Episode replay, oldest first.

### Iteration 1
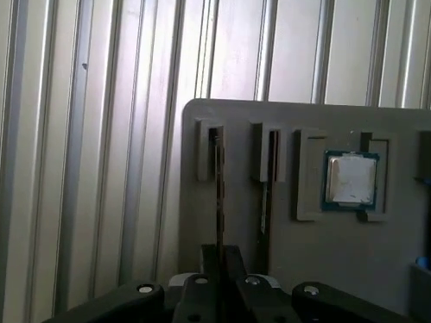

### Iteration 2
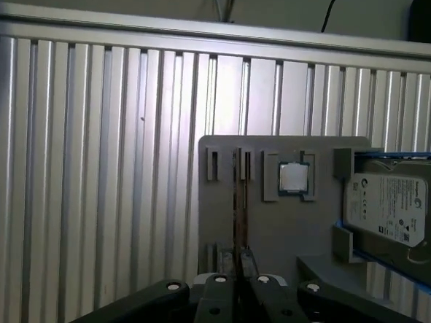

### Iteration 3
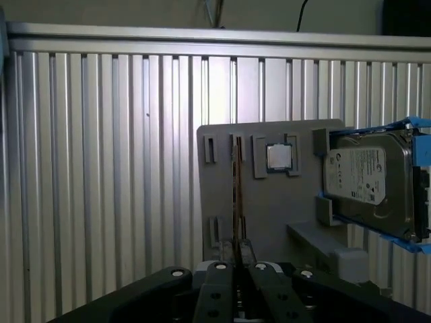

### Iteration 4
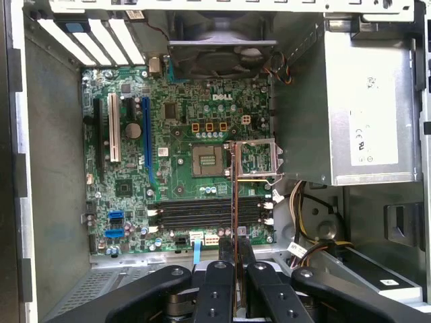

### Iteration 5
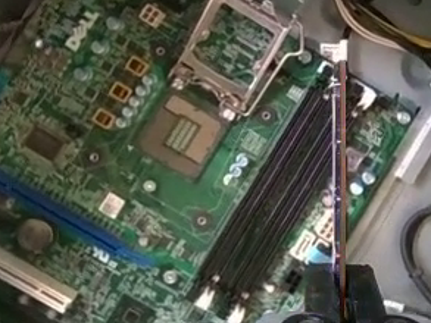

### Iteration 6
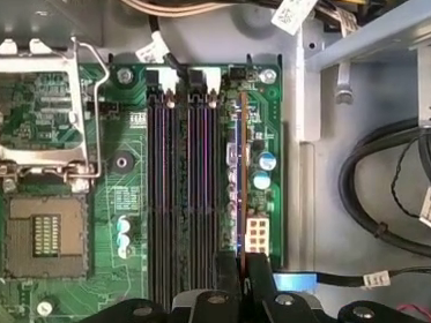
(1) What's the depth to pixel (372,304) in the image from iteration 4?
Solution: 85mm
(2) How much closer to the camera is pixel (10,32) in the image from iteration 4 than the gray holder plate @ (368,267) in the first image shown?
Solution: 51mm
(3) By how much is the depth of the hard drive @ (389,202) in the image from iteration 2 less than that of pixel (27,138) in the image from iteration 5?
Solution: 97mm
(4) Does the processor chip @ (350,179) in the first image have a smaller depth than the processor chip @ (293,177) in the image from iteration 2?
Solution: yes
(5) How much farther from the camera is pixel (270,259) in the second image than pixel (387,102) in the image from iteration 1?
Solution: 95mm
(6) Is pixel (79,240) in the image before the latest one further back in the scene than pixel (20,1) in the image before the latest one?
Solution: yes
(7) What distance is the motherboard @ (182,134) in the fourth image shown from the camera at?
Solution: 351mm
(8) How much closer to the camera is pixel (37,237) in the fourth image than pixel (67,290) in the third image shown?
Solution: 116mm
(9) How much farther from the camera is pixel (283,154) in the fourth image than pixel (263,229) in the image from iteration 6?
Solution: 110mm
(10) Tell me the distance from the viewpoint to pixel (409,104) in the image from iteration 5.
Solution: 354mm
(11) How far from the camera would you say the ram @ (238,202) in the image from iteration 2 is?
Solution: 330mm
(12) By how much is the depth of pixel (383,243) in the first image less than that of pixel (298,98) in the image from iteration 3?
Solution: 132mm
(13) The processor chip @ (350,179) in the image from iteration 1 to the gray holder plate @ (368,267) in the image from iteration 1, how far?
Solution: 67mm
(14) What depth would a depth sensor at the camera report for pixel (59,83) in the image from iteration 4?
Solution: 293mm
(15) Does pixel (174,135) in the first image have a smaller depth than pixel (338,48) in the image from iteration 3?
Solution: yes
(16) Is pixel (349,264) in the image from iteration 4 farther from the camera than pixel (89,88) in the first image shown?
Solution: yes
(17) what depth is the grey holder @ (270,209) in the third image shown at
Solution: 365mm
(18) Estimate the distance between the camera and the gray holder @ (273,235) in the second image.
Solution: 335mm
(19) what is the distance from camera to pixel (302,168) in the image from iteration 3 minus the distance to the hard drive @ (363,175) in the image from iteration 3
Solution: 83mm
